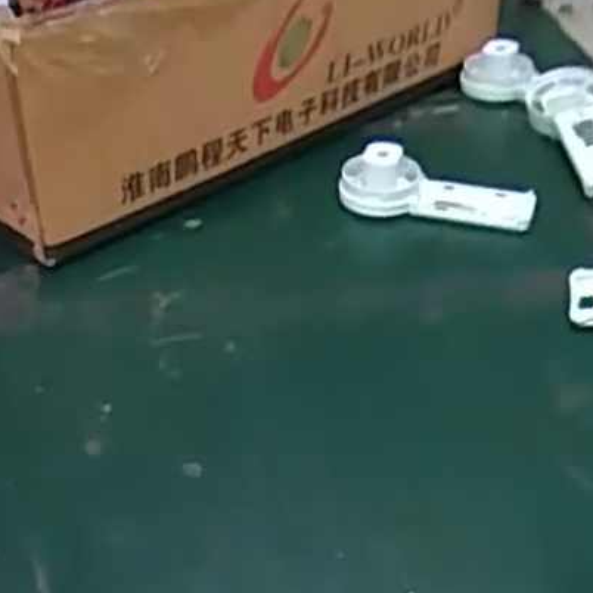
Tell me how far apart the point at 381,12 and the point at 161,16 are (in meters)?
0.164

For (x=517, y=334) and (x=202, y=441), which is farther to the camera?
(x=517, y=334)

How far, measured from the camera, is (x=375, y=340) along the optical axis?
0.463 meters

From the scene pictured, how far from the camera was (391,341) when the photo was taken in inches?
18.16

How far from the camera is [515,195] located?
21.38 inches

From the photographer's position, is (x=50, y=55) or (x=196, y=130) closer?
(x=50, y=55)

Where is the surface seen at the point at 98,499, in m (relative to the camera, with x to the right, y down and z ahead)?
(-0.073, 0.075, 0.382)

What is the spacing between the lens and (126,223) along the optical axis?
52.3 cm

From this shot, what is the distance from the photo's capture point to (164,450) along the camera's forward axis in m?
0.401

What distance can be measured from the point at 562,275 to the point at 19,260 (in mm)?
255

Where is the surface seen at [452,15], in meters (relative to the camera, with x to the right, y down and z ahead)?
(0.089, -0.165, 0.639)

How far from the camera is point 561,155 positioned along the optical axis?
0.608m

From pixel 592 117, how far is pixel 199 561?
13.69 inches

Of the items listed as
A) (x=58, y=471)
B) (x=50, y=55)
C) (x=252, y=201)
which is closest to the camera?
(x=58, y=471)

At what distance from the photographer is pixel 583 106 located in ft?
1.958

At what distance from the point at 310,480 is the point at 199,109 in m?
0.209

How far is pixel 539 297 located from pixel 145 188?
0.630 ft

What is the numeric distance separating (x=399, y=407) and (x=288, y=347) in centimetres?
5.8

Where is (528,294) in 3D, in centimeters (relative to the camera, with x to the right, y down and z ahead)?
(10.2, -0.1, 48.7)

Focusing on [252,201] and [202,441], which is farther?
[252,201]

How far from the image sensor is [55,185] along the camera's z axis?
48.9 cm

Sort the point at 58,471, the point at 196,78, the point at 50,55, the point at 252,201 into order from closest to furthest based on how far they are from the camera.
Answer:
1. the point at 58,471
2. the point at 50,55
3. the point at 196,78
4. the point at 252,201

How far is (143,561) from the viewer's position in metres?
0.359
